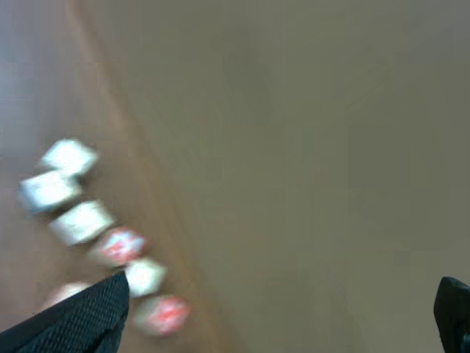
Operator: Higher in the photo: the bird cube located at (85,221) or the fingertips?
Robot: the bird cube located at (85,221)
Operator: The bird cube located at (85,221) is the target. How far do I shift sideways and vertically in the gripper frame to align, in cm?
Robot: 20.1 centimetres left and 10.4 centimetres down
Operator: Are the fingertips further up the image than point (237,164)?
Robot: no
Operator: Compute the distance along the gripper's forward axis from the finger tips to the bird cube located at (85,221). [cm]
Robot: about 19.9 centimetres
